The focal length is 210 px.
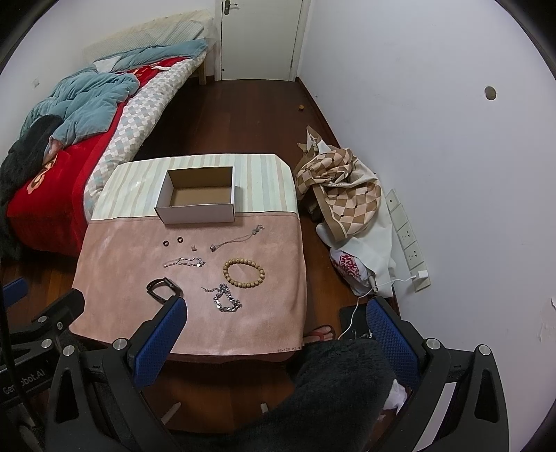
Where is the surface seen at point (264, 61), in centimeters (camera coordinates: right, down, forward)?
(-12.9, -191.7, 176.6)

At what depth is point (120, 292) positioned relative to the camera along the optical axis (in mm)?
371

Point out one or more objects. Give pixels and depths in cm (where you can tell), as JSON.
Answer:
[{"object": "open empty cardboard box", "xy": [196, 196], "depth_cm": 51.8}, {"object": "chunky silver chain", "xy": [225, 298]}, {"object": "black watch band", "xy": [163, 288]}, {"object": "pink cloth", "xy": [115, 253], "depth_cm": 41.2}, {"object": "wooden bead bracelet", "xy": [244, 271]}]

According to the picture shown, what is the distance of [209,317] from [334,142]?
54.27 inches

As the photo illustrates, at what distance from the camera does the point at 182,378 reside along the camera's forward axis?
0.625m

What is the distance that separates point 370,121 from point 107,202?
3.844 feet

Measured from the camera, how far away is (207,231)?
18.72 inches

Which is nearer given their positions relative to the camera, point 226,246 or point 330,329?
point 226,246

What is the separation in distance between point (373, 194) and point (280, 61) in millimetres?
2040

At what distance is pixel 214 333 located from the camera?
1.205 ft

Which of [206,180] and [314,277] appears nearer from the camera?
[206,180]

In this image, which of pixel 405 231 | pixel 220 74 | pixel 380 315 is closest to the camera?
pixel 380 315

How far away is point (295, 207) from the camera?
0.545m

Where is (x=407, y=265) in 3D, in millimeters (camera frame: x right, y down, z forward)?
(532, 119, 753)

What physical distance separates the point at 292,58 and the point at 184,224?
7.724 feet

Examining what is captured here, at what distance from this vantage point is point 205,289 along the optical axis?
40.8cm

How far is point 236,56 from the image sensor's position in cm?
167.1

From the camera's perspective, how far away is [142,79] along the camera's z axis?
86.9 cm
